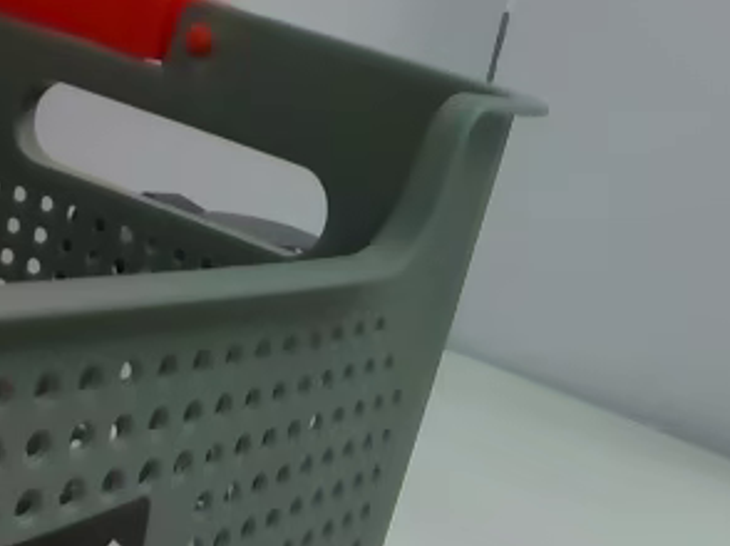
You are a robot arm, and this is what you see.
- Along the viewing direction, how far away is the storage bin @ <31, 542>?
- 24.9 cm
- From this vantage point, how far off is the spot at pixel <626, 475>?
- 76.7 cm
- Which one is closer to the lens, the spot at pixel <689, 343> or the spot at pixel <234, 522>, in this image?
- The spot at pixel <234, 522>
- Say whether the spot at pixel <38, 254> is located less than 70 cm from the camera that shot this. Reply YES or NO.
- YES
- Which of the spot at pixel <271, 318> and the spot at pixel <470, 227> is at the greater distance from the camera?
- The spot at pixel <470, 227>
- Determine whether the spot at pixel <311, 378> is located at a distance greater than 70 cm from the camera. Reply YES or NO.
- NO
